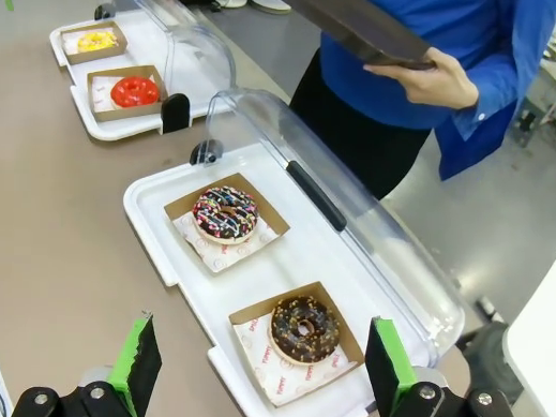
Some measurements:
(1) What's the range from the camera to pixel (341, 229)?
[1] 654 mm
[2] 227 mm
[3] 385 mm
Solution: [3] 385 mm
(2) which of pixel (72, 406) and pixel (150, 181) does the camera see from farther away
[1] pixel (72, 406)
[2] pixel (150, 181)
Solution: [2] pixel (150, 181)
(3) I need the depth offset of pixel (58, 77) relative to pixel (189, 278), please.
[1] 199 mm
[2] 122 mm
Solution: [1] 199 mm
(4) For this image, determine the depth of pixel (334, 295).
[1] 551 mm
[2] 1182 mm
Solution: [1] 551 mm
(5) Please estimate how far pixel (334, 295) lies from pixel (341, 229).
[1] 723 mm
[2] 377 mm
[3] 196 mm
Solution: [3] 196 mm
(6) Estimate the camera's range to pixel (28, 190).
[1] 335 mm
[2] 211 mm
[3] 531 mm
[4] 133 mm
Solution: [3] 531 mm
(7) I'm wondering how far pixel (28, 190) is from pixel (150, 181).
[1] 99 mm
[2] 908 mm
[3] 433 mm
[4] 207 mm
Solution: [4] 207 mm
